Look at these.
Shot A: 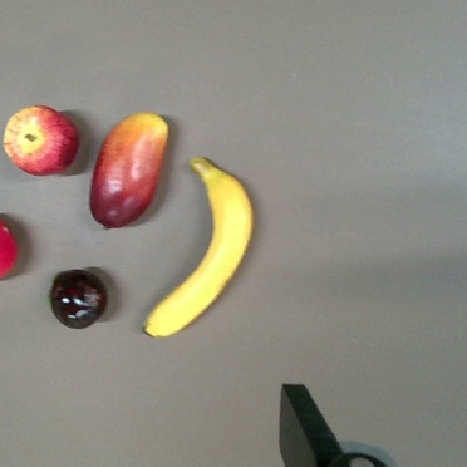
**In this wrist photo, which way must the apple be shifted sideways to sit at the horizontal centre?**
right

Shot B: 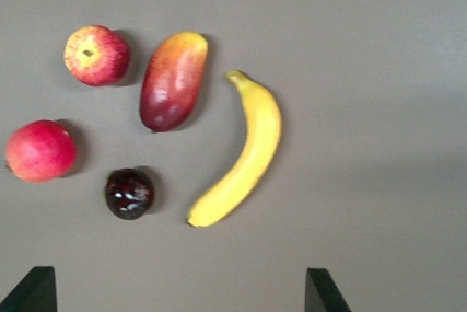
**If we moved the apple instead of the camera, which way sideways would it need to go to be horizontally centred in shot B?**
right

